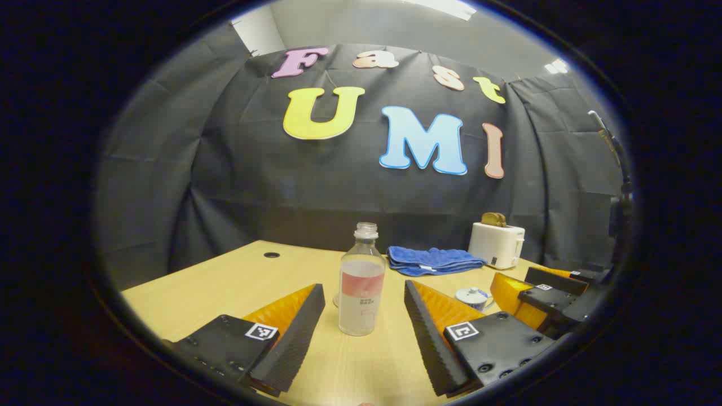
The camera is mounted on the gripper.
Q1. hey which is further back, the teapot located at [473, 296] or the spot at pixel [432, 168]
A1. the spot at pixel [432, 168]

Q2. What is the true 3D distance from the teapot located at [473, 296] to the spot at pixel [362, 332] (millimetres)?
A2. 190 millimetres

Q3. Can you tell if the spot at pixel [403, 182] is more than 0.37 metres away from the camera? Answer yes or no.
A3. yes

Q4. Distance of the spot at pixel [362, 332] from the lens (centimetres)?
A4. 21.3 centimetres

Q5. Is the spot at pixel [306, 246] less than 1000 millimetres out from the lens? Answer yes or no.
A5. yes

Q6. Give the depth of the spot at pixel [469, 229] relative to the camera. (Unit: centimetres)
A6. 67.8 centimetres

